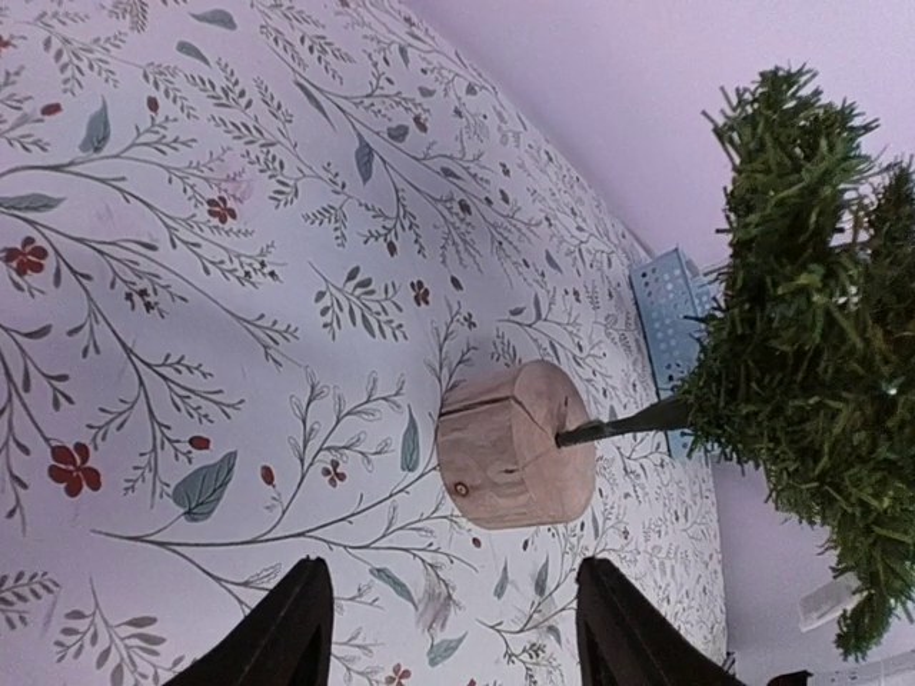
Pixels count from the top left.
Query: What's the spacing between the jaw tips and the light wooden stump @ (509, 479) (centimeters)? Just the number.
Result: 13.9
